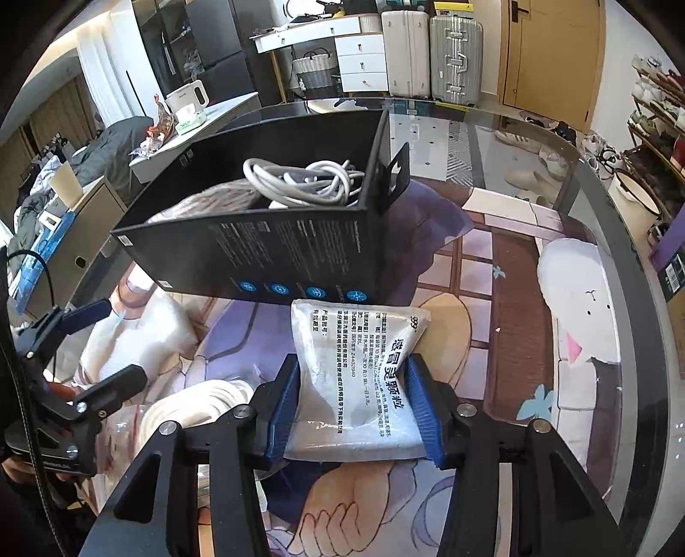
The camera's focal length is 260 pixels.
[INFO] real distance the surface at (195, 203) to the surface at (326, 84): 2.105m.
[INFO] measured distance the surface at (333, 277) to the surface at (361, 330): 0.029m.
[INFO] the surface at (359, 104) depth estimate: 0.397m.
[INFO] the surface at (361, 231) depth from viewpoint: 0.095m.
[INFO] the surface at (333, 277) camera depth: 0.123m.
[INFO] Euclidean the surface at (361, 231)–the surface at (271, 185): 0.047m.
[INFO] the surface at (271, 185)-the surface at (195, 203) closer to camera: The surface at (271, 185).
